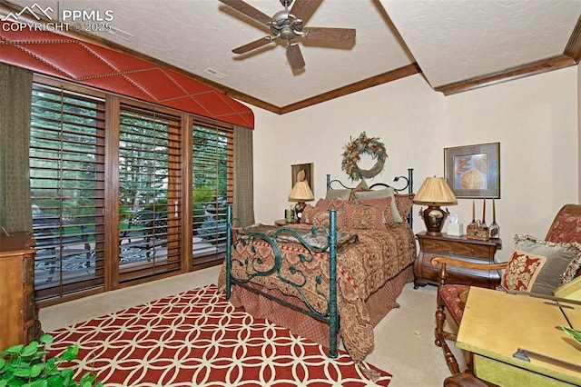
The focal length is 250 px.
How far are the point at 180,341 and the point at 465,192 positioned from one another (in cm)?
372

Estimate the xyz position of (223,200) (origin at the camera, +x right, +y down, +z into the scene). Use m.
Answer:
(-1.20, 0.12, 4.54)

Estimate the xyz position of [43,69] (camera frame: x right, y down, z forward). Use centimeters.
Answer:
(-265, -133, 269)

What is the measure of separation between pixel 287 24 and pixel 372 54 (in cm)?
177

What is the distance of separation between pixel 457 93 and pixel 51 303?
559 cm

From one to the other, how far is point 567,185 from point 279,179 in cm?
437

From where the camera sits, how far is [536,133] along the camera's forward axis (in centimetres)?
292

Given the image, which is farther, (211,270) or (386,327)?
(211,270)

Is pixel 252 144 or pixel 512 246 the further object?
pixel 252 144

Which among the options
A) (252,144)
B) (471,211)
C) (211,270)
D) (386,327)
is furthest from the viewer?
(252,144)

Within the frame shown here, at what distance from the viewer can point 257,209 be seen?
203 inches

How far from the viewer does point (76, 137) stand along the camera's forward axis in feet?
9.77

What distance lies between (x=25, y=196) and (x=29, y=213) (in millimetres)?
169

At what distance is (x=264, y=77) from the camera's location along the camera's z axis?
415 cm

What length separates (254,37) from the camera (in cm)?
310

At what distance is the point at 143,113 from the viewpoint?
3.58 metres

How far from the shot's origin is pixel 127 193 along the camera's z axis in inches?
133

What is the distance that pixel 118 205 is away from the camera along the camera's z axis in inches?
128

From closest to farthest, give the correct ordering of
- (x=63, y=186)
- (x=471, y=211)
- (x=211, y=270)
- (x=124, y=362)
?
(x=124, y=362), (x=63, y=186), (x=471, y=211), (x=211, y=270)

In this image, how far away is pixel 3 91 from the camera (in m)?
2.47

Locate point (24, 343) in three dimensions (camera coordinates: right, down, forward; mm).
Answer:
(-1666, 940, 1575)

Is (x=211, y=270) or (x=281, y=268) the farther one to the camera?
(x=211, y=270)

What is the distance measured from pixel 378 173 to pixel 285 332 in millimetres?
2870
